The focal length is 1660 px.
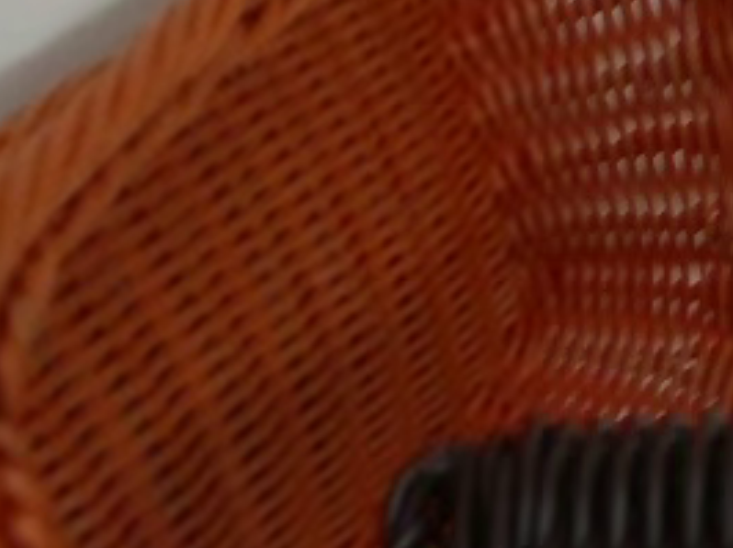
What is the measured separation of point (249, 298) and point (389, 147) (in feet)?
0.206

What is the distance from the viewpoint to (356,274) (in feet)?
1.293

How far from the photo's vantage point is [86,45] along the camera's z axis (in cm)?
33.8

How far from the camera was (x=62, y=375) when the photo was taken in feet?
1.048

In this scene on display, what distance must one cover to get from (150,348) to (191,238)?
0.082ft

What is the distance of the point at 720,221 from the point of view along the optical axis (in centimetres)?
43.3

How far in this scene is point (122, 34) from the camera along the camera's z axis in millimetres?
346

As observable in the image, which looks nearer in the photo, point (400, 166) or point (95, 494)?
point (95, 494)

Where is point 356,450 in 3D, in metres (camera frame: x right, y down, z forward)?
(-0.002, 0.041, 0.395)

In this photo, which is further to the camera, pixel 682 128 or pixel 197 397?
pixel 682 128

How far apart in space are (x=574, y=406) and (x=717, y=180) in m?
0.076

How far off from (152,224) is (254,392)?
0.047 m

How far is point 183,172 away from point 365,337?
0.239ft

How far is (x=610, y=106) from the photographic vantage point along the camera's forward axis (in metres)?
0.427

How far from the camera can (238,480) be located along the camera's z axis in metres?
0.360

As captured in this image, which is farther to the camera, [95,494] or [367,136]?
[367,136]

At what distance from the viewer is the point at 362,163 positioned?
1.299 ft

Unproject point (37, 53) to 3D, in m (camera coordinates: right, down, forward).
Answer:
(-0.062, -0.042, 0.327)

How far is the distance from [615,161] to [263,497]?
0.443 ft

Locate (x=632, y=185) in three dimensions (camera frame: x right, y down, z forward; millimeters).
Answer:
(70, -23, 437)

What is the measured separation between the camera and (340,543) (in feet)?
1.277
